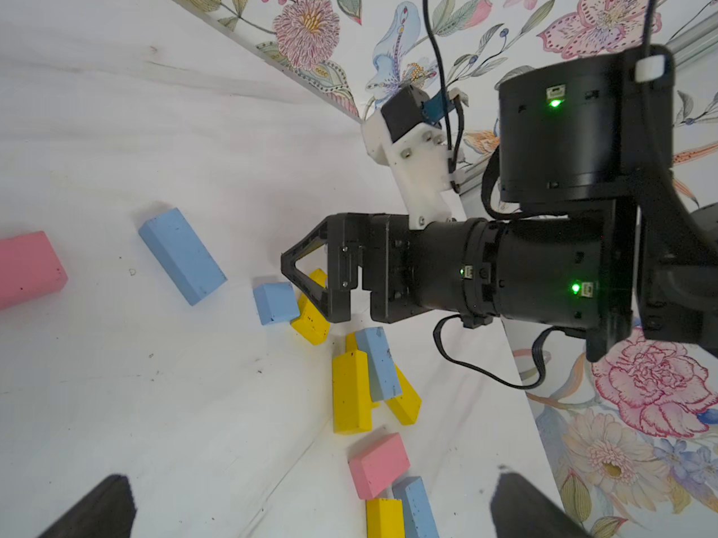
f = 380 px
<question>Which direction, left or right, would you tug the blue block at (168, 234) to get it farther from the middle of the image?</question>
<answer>left</answer>
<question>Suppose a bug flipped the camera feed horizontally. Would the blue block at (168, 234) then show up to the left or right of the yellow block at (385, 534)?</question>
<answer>right</answer>
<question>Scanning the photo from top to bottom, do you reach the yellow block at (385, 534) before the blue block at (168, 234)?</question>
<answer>no</answer>
